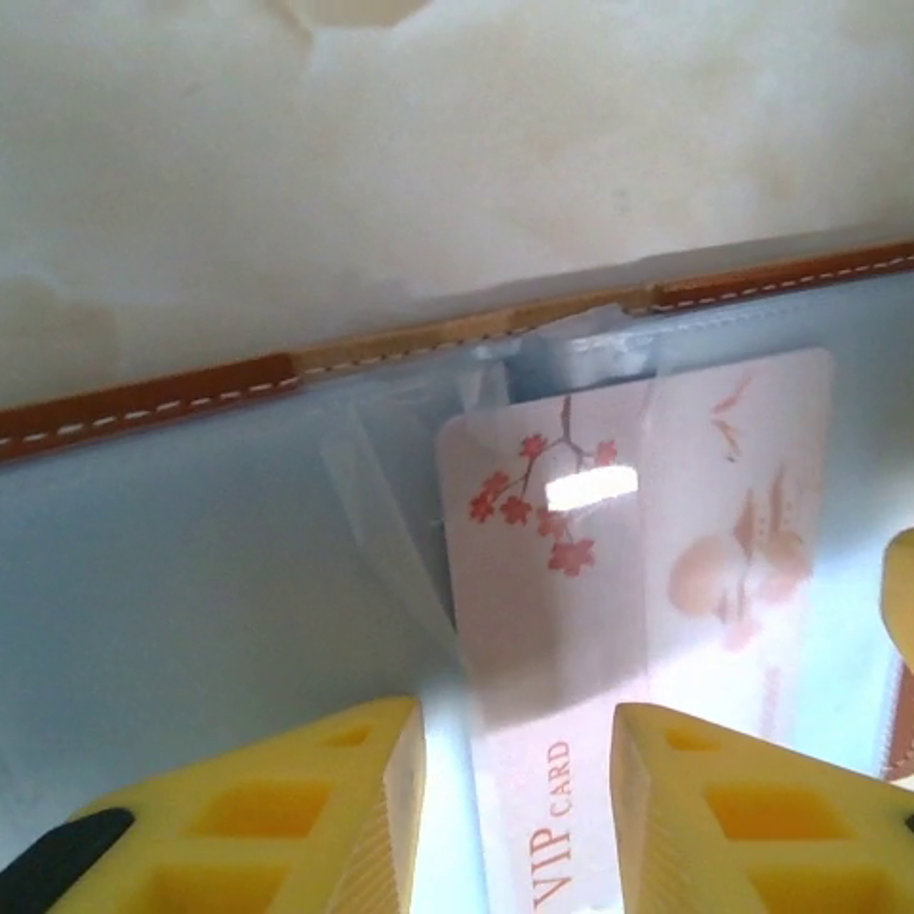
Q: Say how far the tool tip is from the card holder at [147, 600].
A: 0.047 metres
